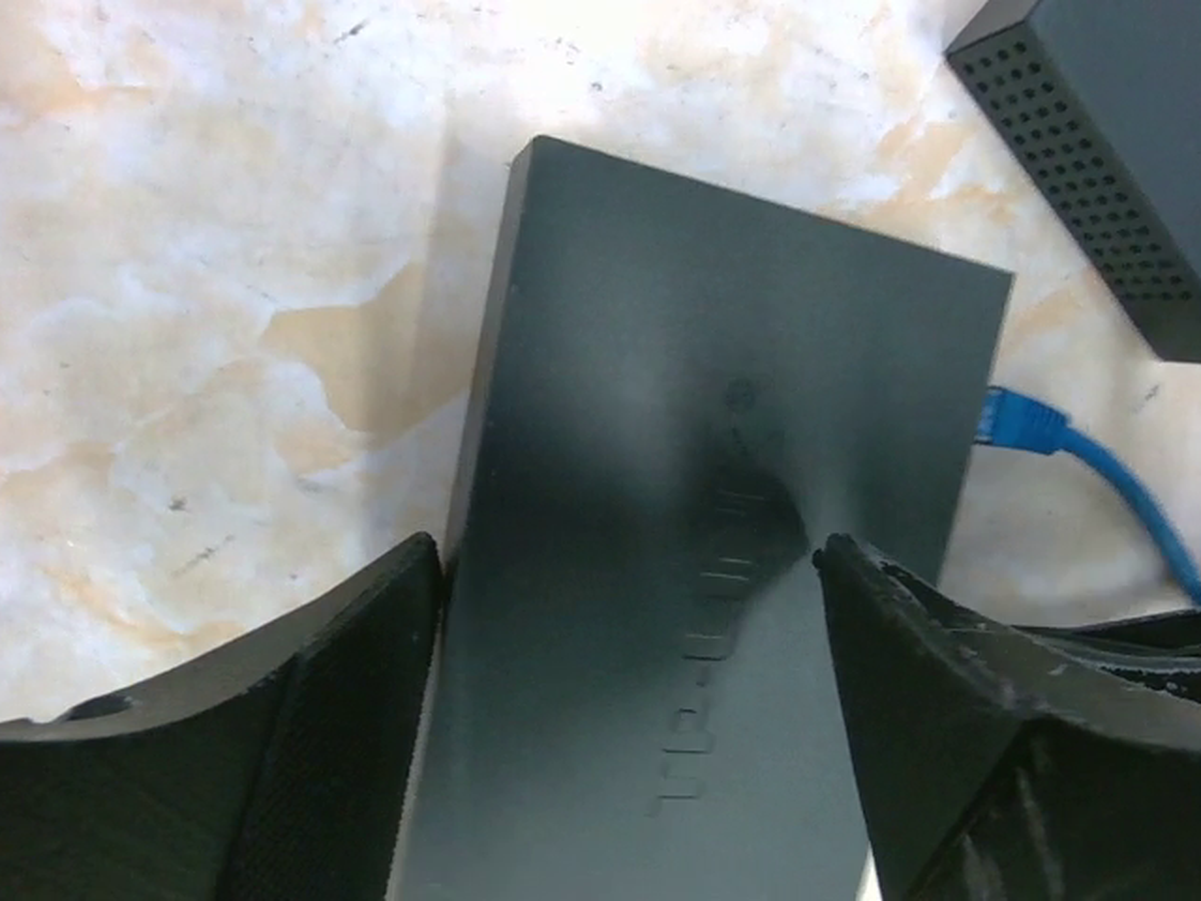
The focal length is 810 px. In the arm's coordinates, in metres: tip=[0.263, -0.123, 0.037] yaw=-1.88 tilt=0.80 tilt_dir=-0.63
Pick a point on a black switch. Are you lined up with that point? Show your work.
Black switch: pixel (670, 470)
Going straight down, the gripper lands at: (634, 555)
Offset right in the picture ≈ 0.005 m
Offset up in the picture ≈ 0.016 m
Picture right, in the arm's axes = (cos(yaw), sin(yaw)) = (cos(-1.88), sin(-1.88)) = (-0.304, -0.953)
Picture up, in the arm's axes = (-sin(yaw), cos(yaw)) = (0.953, -0.304)
Move = offset right × picture right + offset up × picture up = 0.005 × (-0.304, -0.953) + 0.016 × (0.953, -0.304) = (0.014, -0.010) m
New position = tip + move = (0.263, -0.123) + (0.014, -0.010) = (0.277, -0.133) m
Distance to move = √(0.014² + (-0.010)²) = 0.017 m
Lined up (within 0.02 m)? 0.017 < 0.02, so yes
